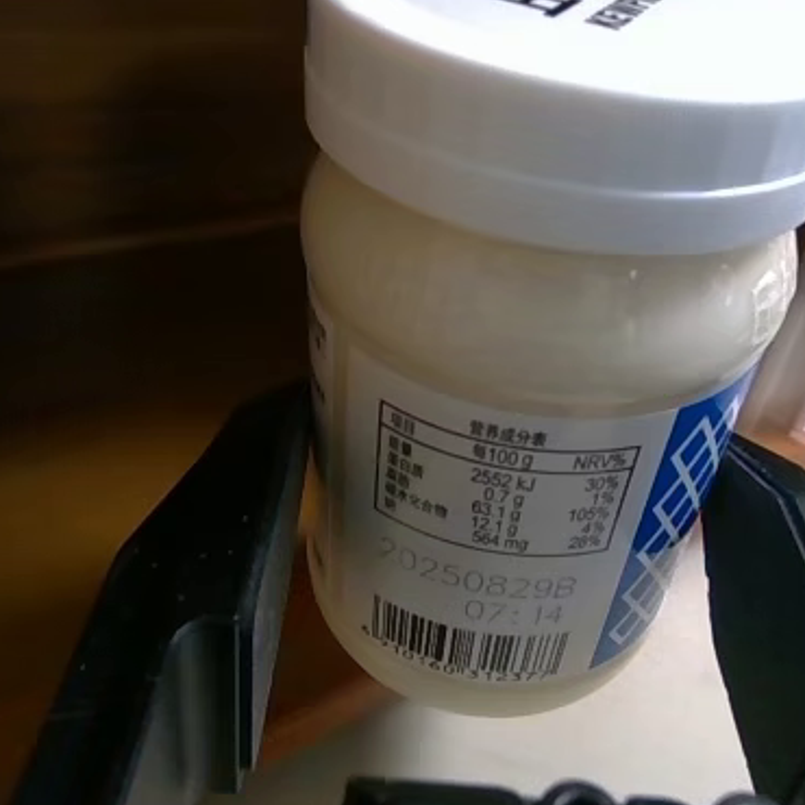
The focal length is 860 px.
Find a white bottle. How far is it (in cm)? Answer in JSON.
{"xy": [581, 129], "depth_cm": 6.2}
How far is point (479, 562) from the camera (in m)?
0.090
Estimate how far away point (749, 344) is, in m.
0.080
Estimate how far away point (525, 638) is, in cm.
9.8
